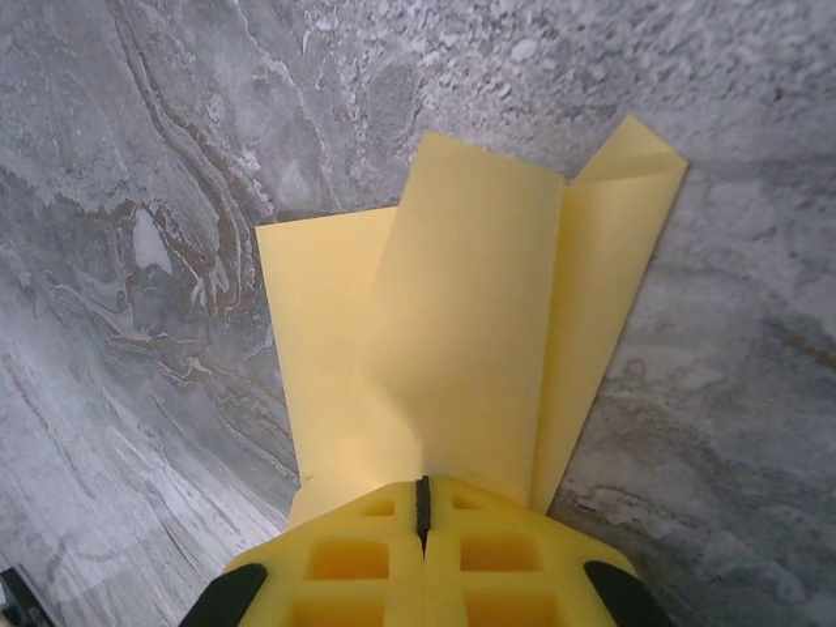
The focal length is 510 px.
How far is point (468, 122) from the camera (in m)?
0.073
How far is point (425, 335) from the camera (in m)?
0.084
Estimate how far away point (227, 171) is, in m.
0.113
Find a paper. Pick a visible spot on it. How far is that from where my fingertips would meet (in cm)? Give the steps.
Where the fingertips would meet: at (425, 507), depth ≈ 9.3 cm
Paper: at (448, 323), depth ≈ 8.1 cm
Ahead = object depth - fingertip depth = 8.1 - 9.3 = -1.2 cm
Right of the fingertips ≈ 0.4 cm
Down from the fingertips ≈ -3.4 cm
Straight-line distance = √(ahead² + right² + down²) = √((-1.2)² + 0.4² + (-3.4)²) = 3.6 cm
